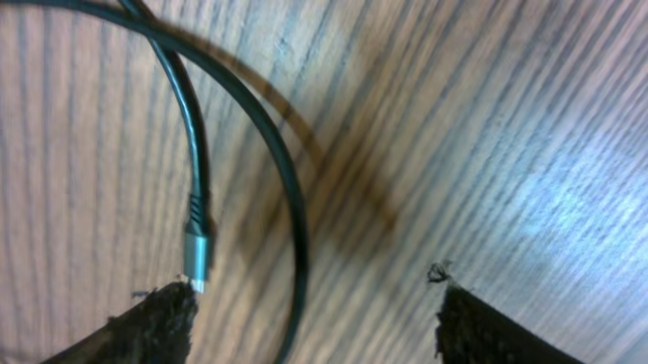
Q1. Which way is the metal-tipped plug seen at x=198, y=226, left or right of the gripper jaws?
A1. left

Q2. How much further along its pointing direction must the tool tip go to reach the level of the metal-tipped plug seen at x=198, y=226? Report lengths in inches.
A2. 1.4 in

